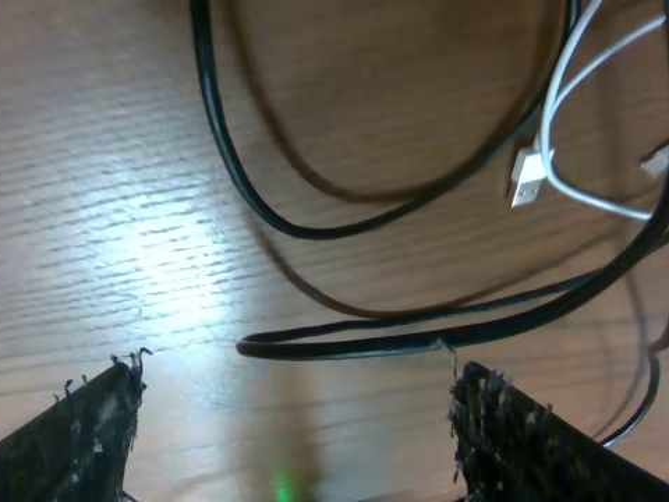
The point at (549, 32) vs the point at (517, 469): how much deeper into the scene is the first? Reply in plain English.
It's 4.1 inches deeper.

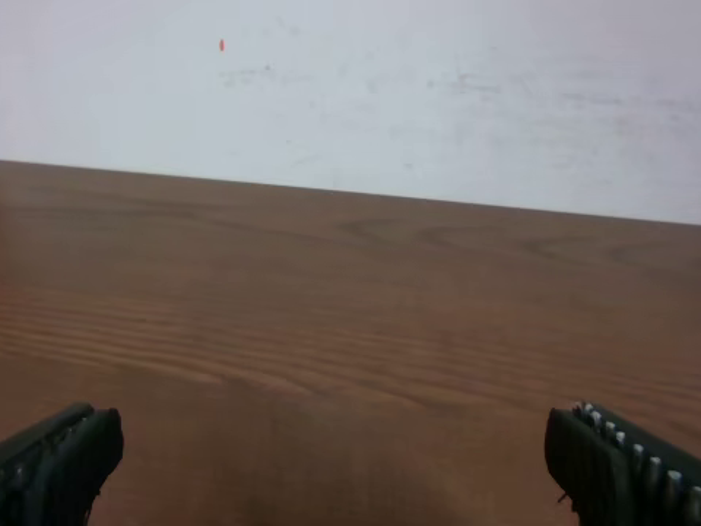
The point at (548, 288) vs the point at (638, 431): how much deeper into the scene is the first? Reply in plain English.
It's 15.0 inches deeper.

